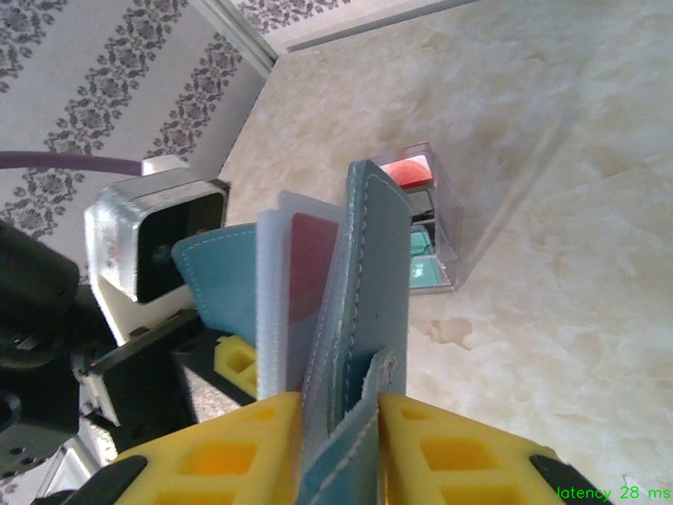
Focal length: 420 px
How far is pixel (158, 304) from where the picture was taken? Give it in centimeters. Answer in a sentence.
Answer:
It's roughly 18.6 centimeters from the lens.
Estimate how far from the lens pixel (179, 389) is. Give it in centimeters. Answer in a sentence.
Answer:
Its depth is about 17.1 centimeters.
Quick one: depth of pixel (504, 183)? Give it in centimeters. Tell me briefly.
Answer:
Approximately 40.1 centimeters.
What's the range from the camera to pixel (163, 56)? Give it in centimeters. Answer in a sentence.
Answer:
I'd say 71.5 centimeters.
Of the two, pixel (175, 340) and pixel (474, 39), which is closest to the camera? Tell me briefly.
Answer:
Pixel (175, 340), I think.
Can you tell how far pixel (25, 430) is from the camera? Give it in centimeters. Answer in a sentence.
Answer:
I'd estimate 21.4 centimeters.
